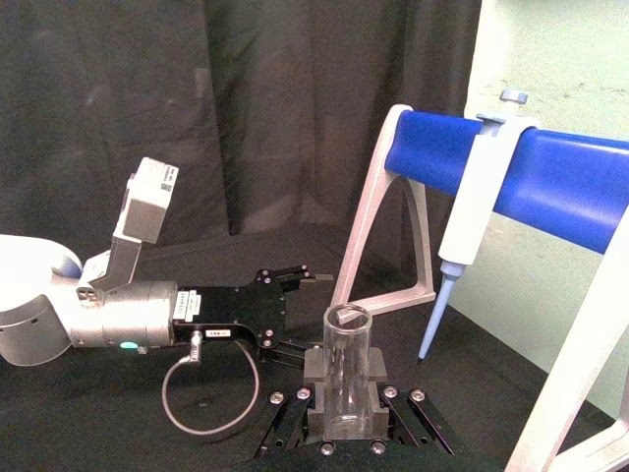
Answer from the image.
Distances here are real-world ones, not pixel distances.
Between the spot at pixel (360, 182) and the spot at pixel (493, 443), the distance is 584 mm.
From the viewpoint of this photo, the spot at pixel (198, 72) is 649 mm away.
Measured from the camera, the spot at pixel (310, 199) is 848 mm away.
In this image, the depth of the spot at pixel (493, 443) is roughly 361 mm.
From the lens, the spot at pixel (567, 205) is about 264 mm away.
Along the camera's viewing axis, the spot at pixel (360, 182) is 849 mm out.
